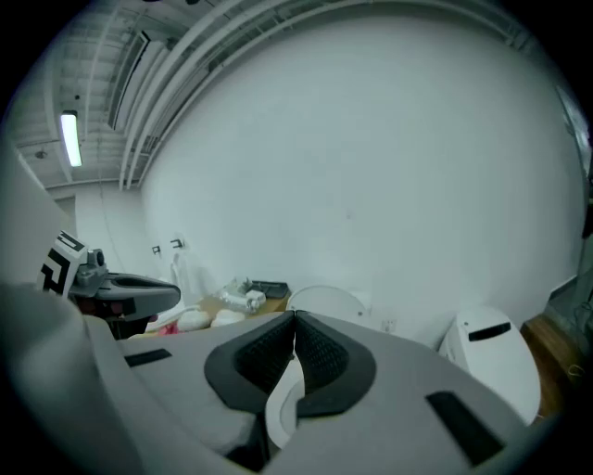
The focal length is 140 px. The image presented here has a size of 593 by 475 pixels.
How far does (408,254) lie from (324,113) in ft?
2.706

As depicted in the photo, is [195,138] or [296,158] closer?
[296,158]

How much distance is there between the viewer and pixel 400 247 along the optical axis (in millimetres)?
563

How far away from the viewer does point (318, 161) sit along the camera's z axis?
0.654 m

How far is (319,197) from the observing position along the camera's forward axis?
685 mm

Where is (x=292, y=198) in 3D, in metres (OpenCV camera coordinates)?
(-0.024, -0.214, 0.745)

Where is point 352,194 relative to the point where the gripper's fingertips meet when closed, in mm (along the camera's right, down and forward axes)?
(270, -260, 513)

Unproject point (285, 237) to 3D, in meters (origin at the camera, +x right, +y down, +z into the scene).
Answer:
(-0.063, -0.002, 0.800)

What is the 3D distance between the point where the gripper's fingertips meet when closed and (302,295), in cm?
47.4

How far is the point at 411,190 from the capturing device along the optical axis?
50.6 centimetres

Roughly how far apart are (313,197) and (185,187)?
1.358 metres

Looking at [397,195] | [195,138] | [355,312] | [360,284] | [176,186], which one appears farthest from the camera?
[176,186]

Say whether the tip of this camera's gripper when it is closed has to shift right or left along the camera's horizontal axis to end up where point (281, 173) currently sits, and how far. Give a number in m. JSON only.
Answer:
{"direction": "left", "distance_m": 0.081}

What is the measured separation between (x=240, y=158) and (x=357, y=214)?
82.8 centimetres

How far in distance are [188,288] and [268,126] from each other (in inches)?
57.98

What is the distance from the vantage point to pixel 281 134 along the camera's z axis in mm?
702

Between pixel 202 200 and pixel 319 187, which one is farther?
pixel 202 200

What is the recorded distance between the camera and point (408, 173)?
1.637ft

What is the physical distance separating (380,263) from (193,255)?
1.636 meters

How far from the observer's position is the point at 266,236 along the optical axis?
0.853m

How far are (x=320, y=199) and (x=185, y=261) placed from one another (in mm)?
1608

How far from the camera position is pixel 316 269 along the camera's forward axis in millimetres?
753

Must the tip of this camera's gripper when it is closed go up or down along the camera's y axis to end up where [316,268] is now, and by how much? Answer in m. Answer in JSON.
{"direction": "down", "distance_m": 0.113}

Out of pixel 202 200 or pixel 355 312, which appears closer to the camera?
pixel 355 312

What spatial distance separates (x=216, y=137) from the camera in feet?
2.984

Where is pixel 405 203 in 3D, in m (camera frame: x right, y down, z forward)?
(0.488, -0.156, 0.528)

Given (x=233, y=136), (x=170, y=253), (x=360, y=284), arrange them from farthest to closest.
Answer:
(x=170, y=253)
(x=233, y=136)
(x=360, y=284)
